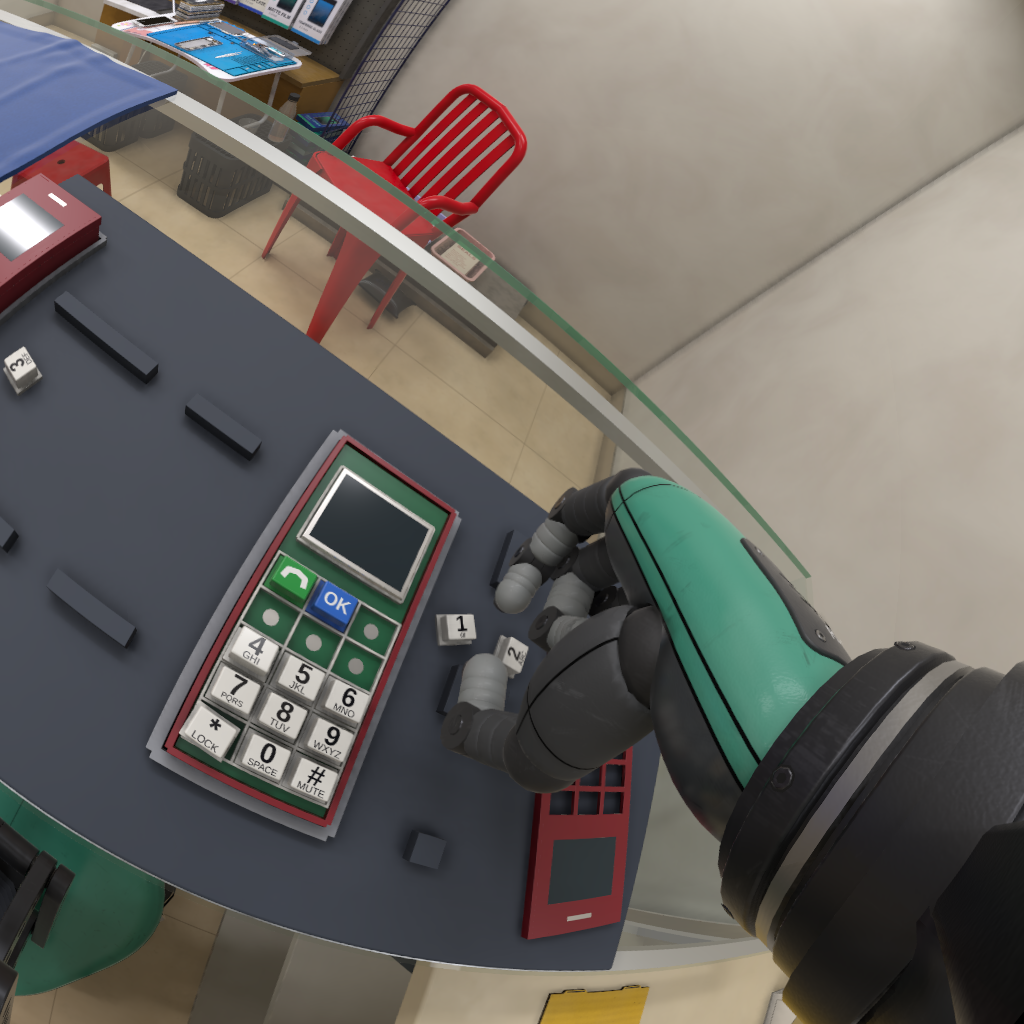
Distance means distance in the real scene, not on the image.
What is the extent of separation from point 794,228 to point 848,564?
1.299m

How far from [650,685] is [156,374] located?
0.704 feet

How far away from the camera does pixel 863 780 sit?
0.146ft

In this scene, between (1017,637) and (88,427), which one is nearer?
(88,427)

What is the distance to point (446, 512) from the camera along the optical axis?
0.222 metres

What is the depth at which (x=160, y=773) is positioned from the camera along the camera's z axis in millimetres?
120

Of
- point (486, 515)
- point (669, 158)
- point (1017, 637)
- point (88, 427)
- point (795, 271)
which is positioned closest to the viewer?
point (88, 427)

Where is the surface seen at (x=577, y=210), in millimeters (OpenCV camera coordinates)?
(241, -1109, 1581)

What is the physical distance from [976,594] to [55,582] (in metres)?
1.001

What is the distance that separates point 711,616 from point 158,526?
181 mm

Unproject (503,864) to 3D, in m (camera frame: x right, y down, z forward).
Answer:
(-0.004, 0.155, 0.180)

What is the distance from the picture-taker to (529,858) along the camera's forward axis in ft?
0.615

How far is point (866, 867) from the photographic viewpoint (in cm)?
3.6

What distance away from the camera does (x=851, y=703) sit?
0.176ft

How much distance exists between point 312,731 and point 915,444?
1.122 meters

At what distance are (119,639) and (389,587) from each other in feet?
0.341

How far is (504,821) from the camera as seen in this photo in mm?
189

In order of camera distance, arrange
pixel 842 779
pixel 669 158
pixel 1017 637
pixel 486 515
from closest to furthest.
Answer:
pixel 842 779 < pixel 486 515 < pixel 1017 637 < pixel 669 158

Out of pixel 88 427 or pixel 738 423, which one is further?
pixel 738 423

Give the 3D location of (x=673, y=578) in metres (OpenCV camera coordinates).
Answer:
(0.033, 0.013, 0.096)

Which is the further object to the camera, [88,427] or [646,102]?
[646,102]

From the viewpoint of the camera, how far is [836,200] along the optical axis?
122.3 cm

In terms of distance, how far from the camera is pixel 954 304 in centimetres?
80.0
